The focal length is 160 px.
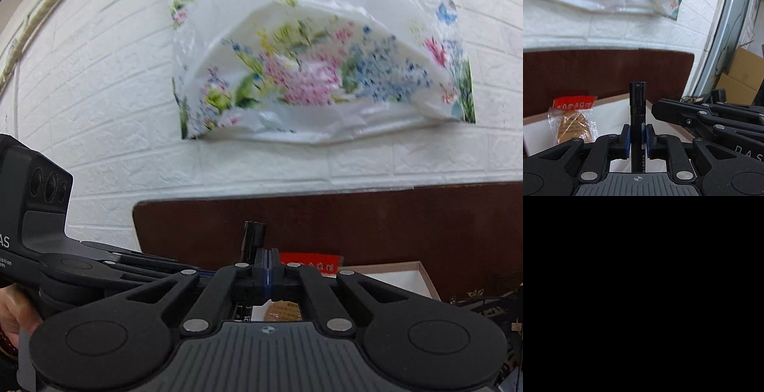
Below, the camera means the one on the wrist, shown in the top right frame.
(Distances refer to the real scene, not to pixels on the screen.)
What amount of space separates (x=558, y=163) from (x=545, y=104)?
0.793 ft

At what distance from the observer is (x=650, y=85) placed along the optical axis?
49.2cm

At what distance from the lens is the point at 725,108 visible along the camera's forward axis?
0.144 meters

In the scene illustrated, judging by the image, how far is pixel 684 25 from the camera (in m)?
0.544

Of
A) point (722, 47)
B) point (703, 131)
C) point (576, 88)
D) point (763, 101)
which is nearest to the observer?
point (703, 131)

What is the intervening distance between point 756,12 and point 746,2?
99.0cm

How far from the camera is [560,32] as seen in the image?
0.788 ft

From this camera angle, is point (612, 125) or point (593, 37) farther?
point (612, 125)

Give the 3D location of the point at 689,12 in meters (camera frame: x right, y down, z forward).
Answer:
(0.175, -0.314, 0.525)

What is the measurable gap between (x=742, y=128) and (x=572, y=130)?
0.277 meters

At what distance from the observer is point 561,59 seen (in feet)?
0.811

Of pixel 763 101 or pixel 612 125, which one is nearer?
pixel 612 125

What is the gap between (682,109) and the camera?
13.7cm

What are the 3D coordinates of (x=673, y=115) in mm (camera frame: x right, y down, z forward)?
(26, 16, 141)

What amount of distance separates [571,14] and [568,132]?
0.215 m

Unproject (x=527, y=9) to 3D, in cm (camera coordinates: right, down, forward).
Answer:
(-17.7, -13.3, 17.3)

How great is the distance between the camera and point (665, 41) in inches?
19.62

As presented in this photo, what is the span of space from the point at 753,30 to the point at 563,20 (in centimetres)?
258.7

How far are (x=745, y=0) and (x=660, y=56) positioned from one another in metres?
1.385

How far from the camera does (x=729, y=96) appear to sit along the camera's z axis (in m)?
1.241

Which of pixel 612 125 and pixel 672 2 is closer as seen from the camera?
pixel 672 2

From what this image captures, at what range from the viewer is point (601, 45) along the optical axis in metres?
0.323

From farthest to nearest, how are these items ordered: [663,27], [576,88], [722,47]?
1. [722,47]
2. [663,27]
3. [576,88]
